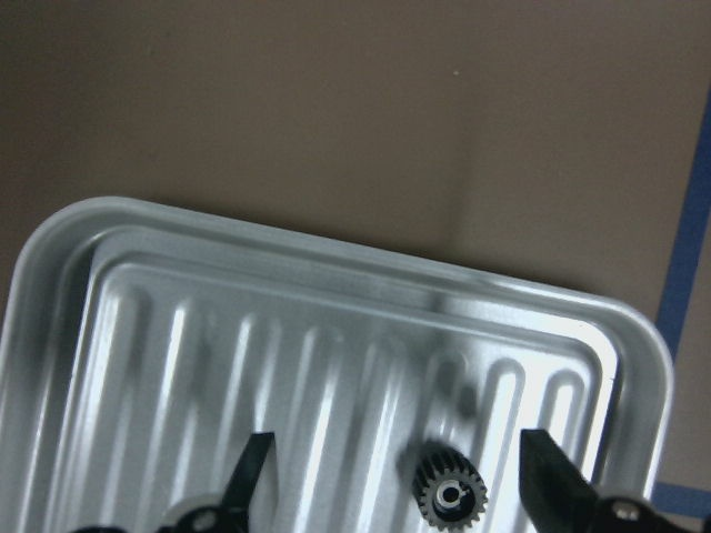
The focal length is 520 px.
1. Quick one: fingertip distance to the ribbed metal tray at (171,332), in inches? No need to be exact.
around 3 in
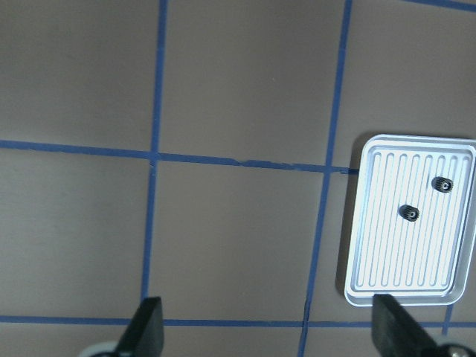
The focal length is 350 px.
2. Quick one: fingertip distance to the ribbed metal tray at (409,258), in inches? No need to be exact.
around 16 in
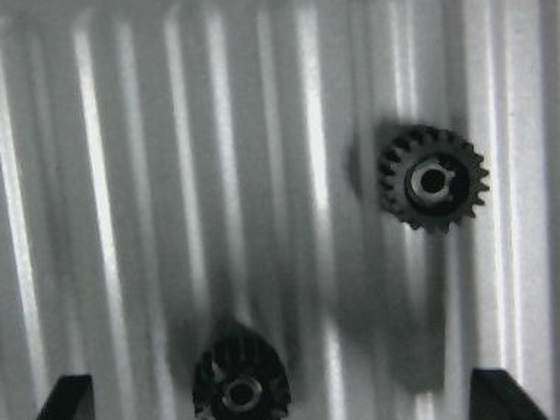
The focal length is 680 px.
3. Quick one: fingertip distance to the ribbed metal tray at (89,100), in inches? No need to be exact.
around 3 in
